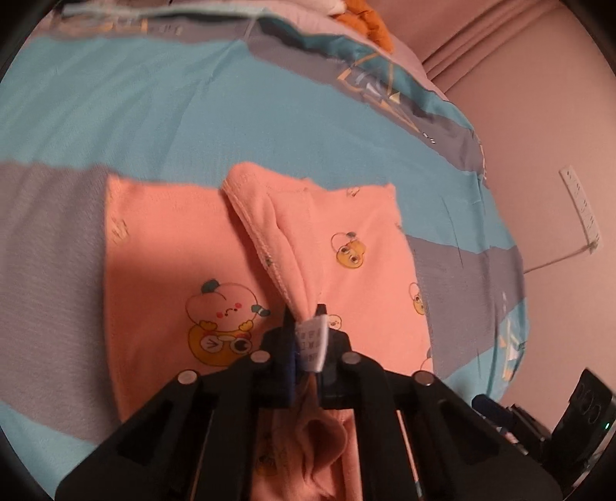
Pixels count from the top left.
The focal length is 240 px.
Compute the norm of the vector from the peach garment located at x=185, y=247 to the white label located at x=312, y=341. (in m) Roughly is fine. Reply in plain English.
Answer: The vector from the peach garment located at x=185, y=247 to the white label located at x=312, y=341 has a length of 0.08 metres.
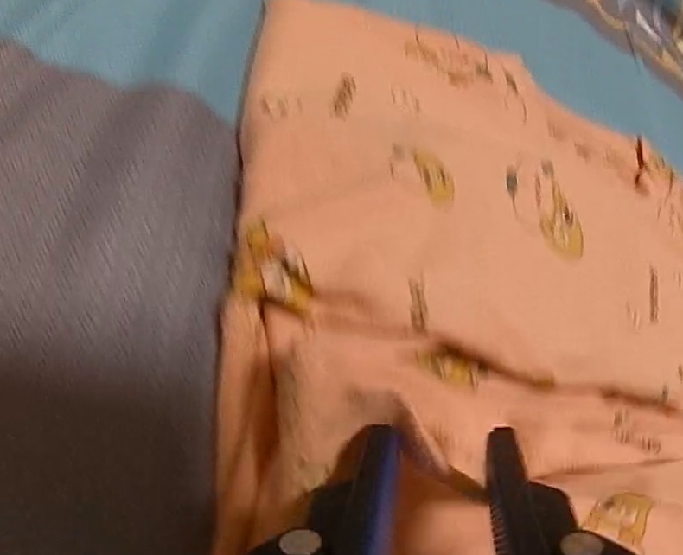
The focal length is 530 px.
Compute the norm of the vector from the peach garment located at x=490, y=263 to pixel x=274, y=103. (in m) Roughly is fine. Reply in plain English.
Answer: The vector from the peach garment located at x=490, y=263 to pixel x=274, y=103 has a length of 0.09 metres.
